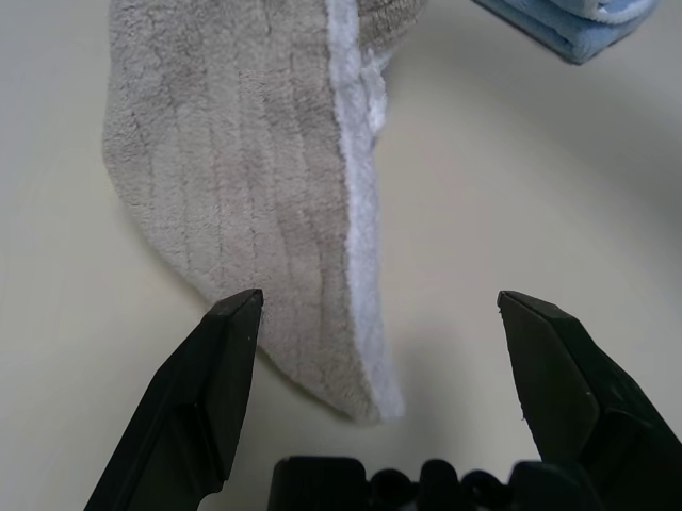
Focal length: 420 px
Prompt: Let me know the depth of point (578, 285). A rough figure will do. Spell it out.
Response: Twenty-two centimetres

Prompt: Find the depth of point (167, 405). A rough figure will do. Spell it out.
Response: Seven centimetres

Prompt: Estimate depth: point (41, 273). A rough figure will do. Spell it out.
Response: Eighteen centimetres

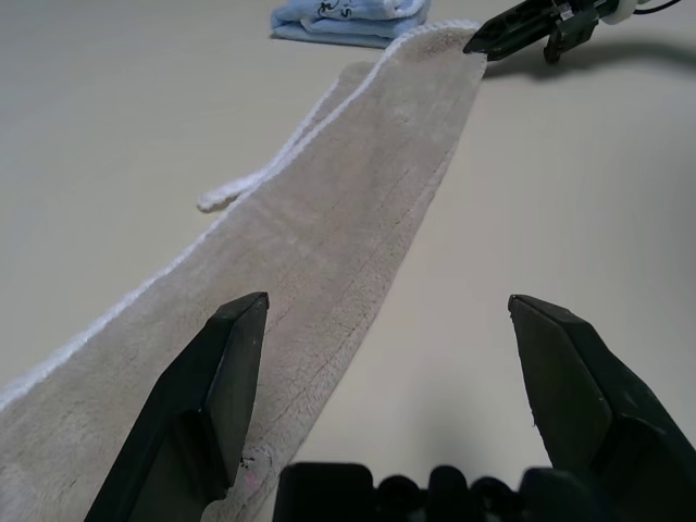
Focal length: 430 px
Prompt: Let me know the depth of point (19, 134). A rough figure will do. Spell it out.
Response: Thirty-nine centimetres

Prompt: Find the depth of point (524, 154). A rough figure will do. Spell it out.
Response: Thirty-two centimetres

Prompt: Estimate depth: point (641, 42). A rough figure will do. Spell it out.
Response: Forty-four centimetres

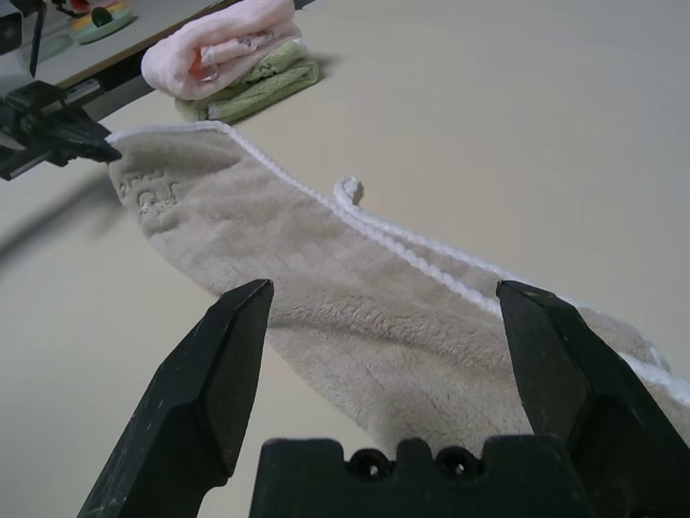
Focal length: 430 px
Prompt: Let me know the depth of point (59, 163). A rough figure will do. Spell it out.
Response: Forty-one centimetres

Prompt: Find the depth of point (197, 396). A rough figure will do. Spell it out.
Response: Eight centimetres

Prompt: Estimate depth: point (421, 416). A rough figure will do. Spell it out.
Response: Twenty centimetres

